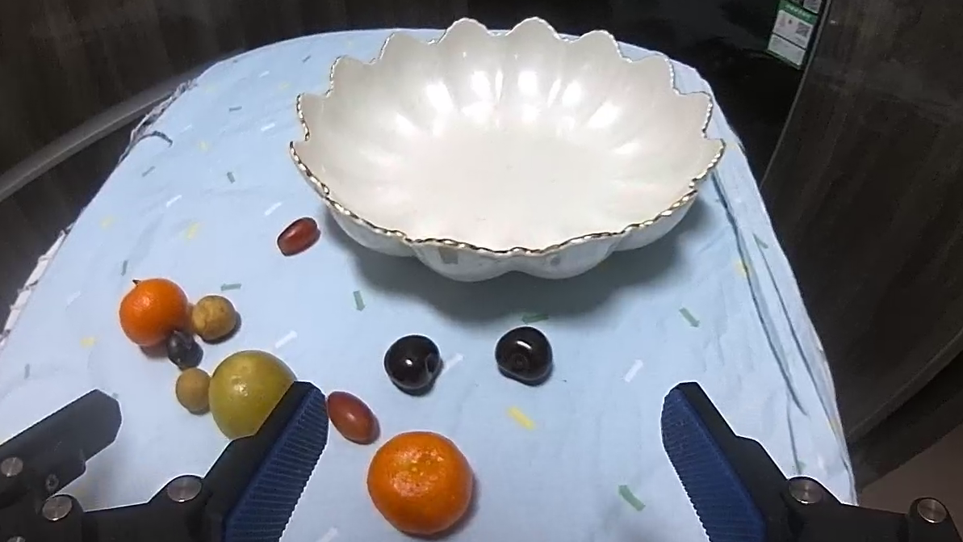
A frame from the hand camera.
Any idea how wide the blueberry at pixel (525, 359) is?

approx. 2.8 centimeters

What's the distance between the bowl at pixel (476, 152) and the small orange at pixel (417, 476)?

approx. 25.4 centimeters

